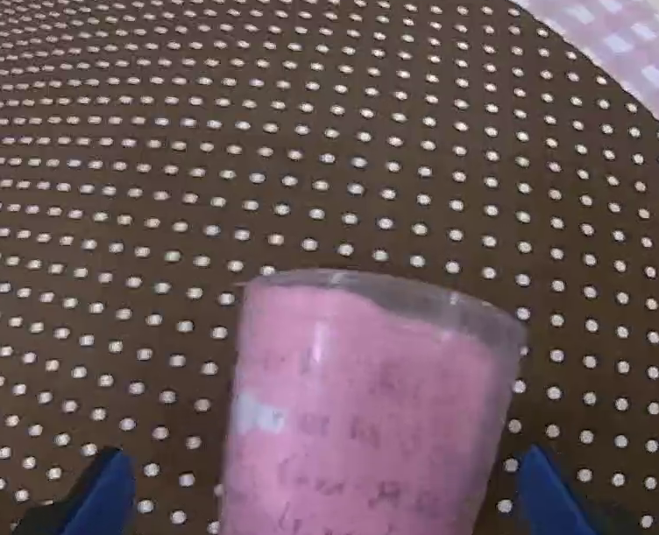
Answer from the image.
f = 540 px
depth of point column 31, row 470
Measure in inches. Don't use digits. six inches
Which is closer to the camera if you compare point column 292, row 118 and point column 216, row 480? point column 216, row 480
Camera-to-point column 573, row 18 range? Measure in inches. Don't use digits. nine inches
Estimate depth: point column 334, row 191. Measure in inches. Don't use digits. seven inches
Taking 6 inches as the threshold, is point column 256, row 197 beyond it from the camera? (Y/N) Y
how far away is point column 593, row 137 from the camera in this shot
Measure in inches. Don't use digits. seven inches
If you measured straight from point column 292, row 118 to point column 216, row 480 with a ruler, what would you get? Measure in inches. Don't use digits. five inches
